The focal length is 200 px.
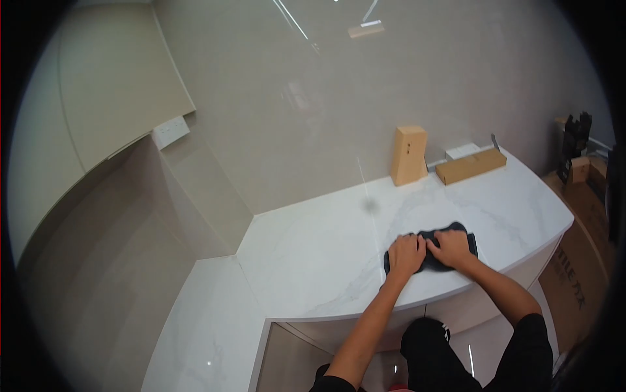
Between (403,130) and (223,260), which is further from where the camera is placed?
(223,260)

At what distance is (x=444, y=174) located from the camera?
0.65 metres

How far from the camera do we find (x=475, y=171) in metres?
0.58

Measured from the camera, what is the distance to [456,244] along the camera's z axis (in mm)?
410

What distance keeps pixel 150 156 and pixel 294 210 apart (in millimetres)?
727

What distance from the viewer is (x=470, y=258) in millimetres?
362

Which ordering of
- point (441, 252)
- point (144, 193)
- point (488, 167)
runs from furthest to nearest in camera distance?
point (144, 193), point (488, 167), point (441, 252)

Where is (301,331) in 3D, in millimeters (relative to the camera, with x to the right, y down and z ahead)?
(-46, 492, 614)

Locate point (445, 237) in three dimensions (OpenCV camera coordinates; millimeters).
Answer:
(343, 108, 438)

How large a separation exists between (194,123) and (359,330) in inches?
39.39

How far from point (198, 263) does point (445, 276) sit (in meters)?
1.08

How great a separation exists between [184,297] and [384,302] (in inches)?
33.09

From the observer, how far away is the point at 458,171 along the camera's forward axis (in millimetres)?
627

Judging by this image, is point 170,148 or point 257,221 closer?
point 170,148

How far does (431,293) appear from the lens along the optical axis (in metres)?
0.38

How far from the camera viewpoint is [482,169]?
1.855 feet

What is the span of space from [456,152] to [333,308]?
0.79 meters

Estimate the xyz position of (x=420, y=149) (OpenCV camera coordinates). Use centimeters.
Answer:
(40.9, -18.0, 68.3)

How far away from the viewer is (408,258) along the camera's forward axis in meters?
0.45

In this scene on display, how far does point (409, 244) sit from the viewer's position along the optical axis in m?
0.47

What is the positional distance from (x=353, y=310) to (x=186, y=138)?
869 mm

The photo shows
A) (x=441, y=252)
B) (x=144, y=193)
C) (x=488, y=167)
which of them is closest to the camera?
(x=441, y=252)

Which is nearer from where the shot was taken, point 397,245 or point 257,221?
point 397,245
